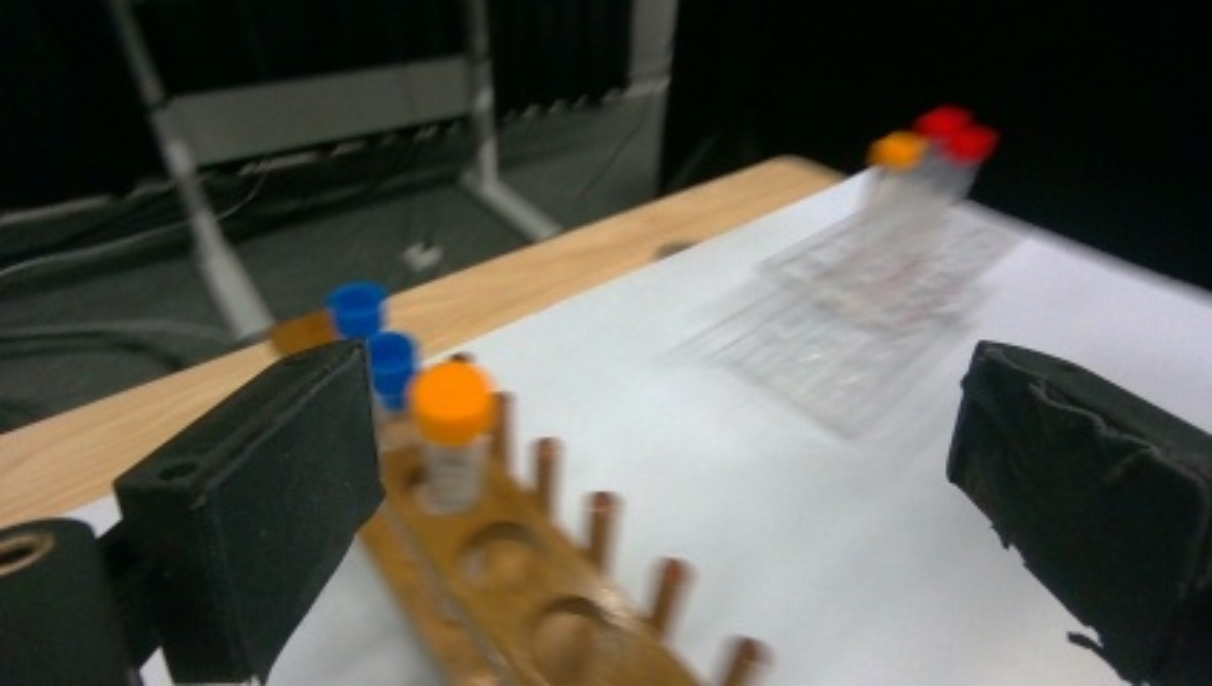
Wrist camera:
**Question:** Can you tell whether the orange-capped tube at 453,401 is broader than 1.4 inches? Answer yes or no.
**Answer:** No

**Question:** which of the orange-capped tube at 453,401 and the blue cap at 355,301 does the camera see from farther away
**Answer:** The blue cap

